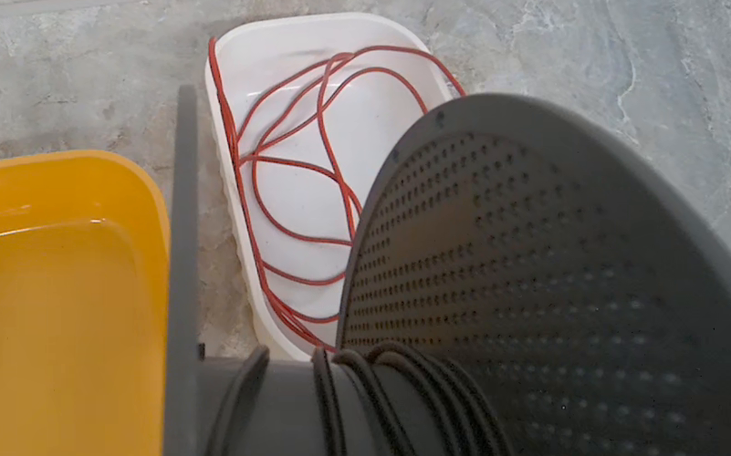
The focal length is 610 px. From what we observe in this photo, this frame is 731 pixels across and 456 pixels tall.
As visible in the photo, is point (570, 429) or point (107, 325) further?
point (107, 325)

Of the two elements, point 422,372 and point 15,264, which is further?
point 15,264

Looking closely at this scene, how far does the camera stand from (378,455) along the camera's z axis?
0.391ft

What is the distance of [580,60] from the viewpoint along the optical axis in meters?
0.602

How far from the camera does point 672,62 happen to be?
628 mm

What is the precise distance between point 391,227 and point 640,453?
84mm

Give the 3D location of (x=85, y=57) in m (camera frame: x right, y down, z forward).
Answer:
(-0.227, -0.131, 0.457)

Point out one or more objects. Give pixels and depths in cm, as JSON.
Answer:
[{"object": "empty yellow tub", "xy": [17, 365], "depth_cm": 33.8}]

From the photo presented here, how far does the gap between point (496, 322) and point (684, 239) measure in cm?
4.1

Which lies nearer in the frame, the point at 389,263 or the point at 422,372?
the point at 422,372

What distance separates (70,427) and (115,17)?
32.0cm

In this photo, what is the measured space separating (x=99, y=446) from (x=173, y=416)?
1.055 ft

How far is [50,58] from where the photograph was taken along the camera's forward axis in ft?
1.461

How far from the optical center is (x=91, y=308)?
36.8 cm

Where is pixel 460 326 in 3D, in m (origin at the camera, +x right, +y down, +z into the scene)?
(0.017, 0.019, 0.139)

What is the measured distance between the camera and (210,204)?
432 millimetres

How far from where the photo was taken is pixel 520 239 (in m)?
0.122

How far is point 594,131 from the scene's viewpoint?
0.356ft
